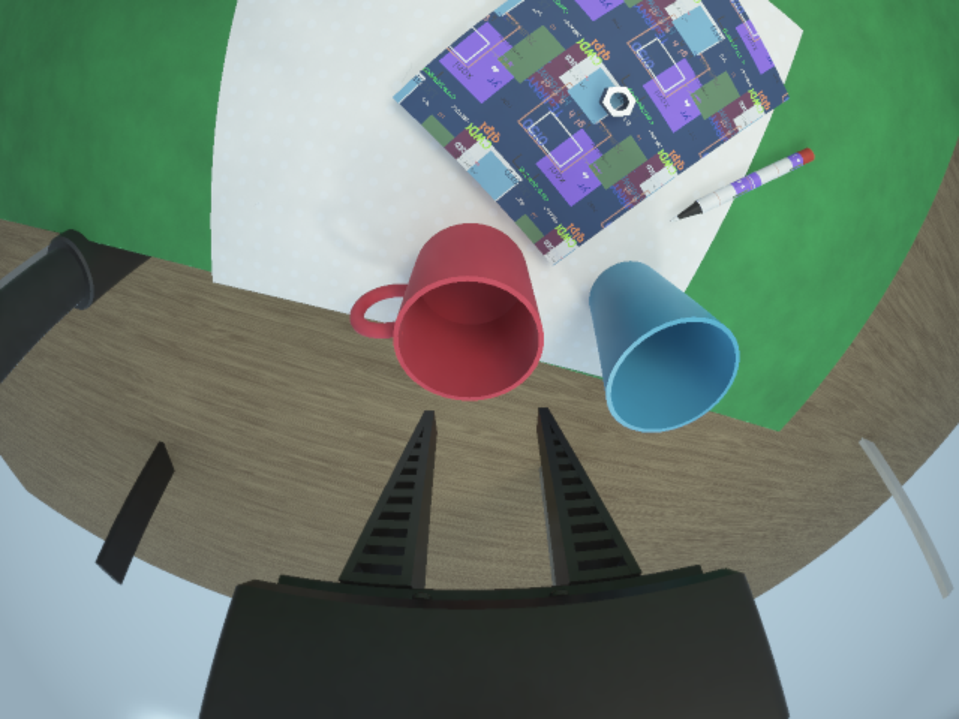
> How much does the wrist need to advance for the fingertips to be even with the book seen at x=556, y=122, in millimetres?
148
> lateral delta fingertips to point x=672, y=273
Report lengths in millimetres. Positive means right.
155
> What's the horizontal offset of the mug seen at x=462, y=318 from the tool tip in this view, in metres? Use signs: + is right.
-0.016
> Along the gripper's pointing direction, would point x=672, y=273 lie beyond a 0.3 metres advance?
No
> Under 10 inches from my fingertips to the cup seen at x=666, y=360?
Yes
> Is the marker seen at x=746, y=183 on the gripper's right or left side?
right
